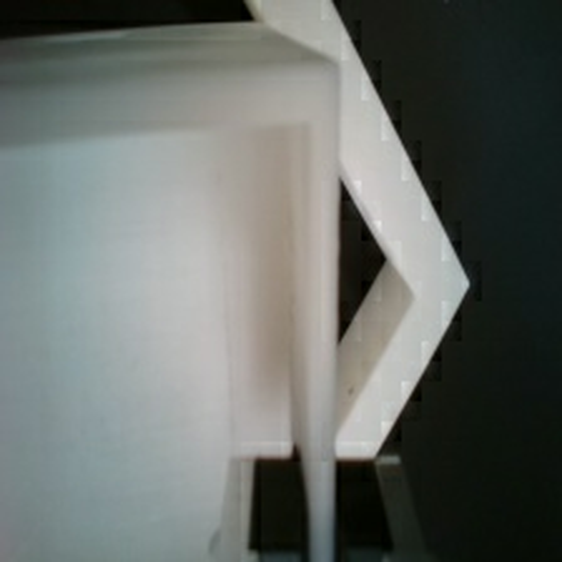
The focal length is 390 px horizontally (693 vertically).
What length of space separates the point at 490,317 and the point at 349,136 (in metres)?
0.12

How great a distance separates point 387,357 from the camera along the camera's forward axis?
7.27 inches

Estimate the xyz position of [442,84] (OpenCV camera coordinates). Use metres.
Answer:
(0.076, -0.052, 0.192)

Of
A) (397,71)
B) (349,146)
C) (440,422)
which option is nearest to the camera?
(349,146)

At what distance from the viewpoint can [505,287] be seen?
0.22 metres

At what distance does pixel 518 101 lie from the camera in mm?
202

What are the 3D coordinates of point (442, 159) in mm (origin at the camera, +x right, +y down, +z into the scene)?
(79, -33, 200)

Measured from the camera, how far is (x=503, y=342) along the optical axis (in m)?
0.23

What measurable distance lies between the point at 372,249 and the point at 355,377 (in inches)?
1.51

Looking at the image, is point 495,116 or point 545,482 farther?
point 545,482

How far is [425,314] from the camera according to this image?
185 mm

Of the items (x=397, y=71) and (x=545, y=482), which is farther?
(x=545, y=482)

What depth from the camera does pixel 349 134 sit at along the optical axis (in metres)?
0.16

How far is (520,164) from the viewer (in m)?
0.21

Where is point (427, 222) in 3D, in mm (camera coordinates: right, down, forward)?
(63, -14, 175)

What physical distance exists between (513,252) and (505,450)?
0.07m

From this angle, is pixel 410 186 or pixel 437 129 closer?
pixel 410 186

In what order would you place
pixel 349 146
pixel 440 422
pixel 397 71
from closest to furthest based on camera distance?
pixel 349 146, pixel 397 71, pixel 440 422

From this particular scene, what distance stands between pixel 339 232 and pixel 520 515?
174mm

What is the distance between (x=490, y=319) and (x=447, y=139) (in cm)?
6.8

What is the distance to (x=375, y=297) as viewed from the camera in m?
0.20

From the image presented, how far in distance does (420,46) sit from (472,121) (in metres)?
0.04

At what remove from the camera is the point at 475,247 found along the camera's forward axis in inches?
8.39
